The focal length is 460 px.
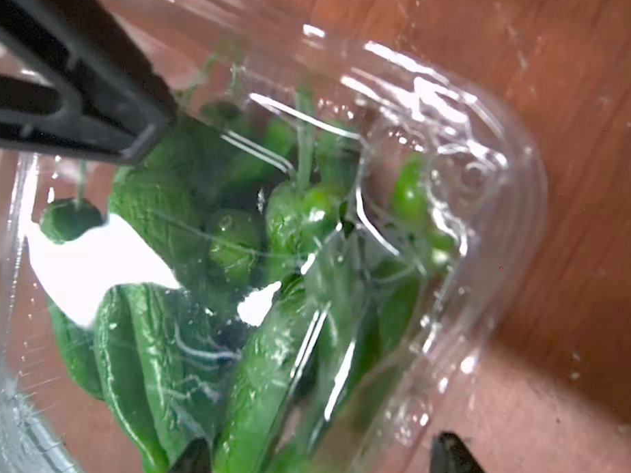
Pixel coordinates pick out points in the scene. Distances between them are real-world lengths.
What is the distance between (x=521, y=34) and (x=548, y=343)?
7.3cm

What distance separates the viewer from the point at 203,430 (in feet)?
0.431

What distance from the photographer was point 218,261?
0.130 metres

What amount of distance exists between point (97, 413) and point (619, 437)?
0.222m

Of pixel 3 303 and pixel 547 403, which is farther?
pixel 3 303

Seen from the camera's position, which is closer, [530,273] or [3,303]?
[530,273]

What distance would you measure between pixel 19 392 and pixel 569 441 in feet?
0.932

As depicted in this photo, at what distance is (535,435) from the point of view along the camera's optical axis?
0.405 feet

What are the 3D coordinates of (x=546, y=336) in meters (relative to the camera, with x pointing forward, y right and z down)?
(0.118, 0.060, 0.024)

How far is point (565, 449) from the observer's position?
120 millimetres

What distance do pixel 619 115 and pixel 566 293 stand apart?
0.137 feet

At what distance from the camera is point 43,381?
26.1 cm

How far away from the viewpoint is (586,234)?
109mm

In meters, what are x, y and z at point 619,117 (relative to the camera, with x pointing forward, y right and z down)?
(0.101, 0.070, -0.026)

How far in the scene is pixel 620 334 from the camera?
0.108 meters

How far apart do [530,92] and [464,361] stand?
0.070 meters

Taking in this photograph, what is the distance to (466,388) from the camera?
0.432 ft

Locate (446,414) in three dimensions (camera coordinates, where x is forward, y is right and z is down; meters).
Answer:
(0.136, 0.039, 0.048)

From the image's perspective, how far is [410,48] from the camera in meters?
0.124

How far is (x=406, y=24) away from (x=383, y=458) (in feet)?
0.404
